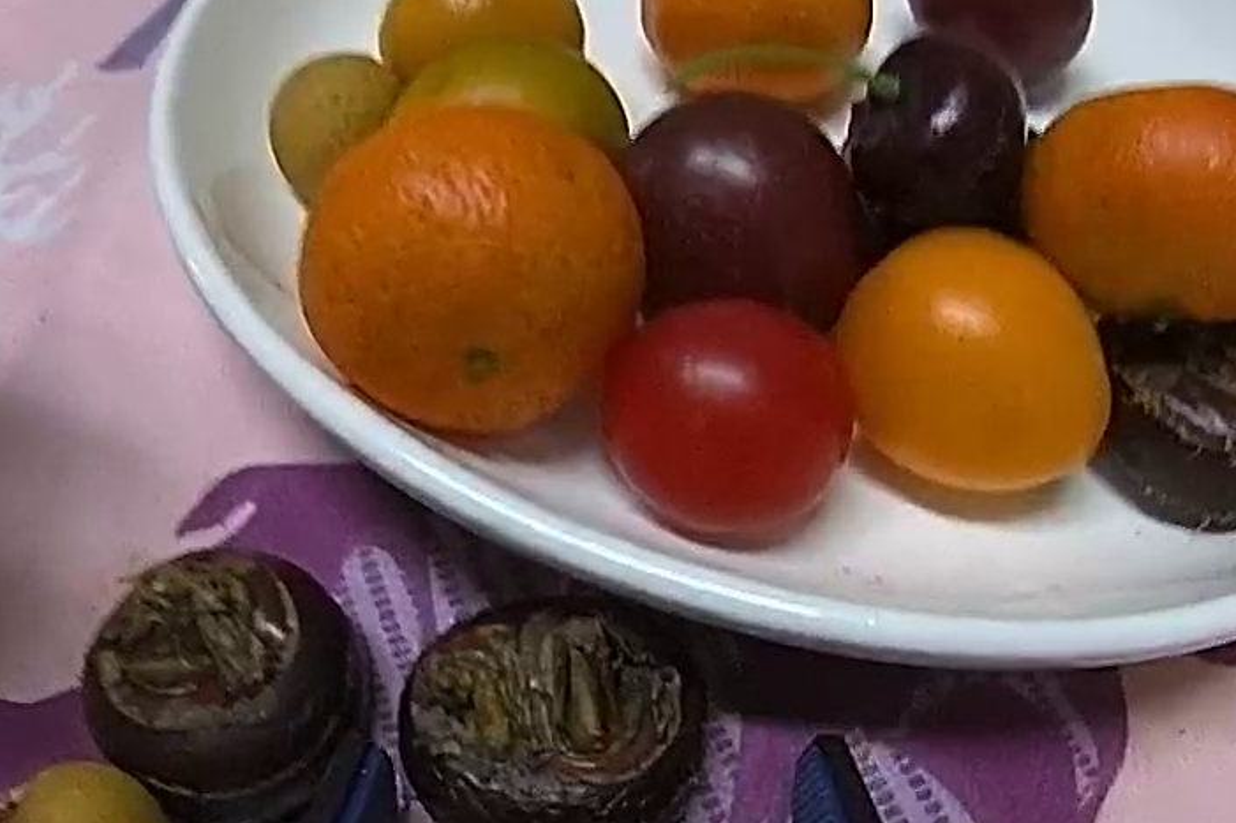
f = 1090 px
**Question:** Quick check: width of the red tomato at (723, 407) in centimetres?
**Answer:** 3.2cm

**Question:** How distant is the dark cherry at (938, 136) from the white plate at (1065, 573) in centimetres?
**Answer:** 6.3cm

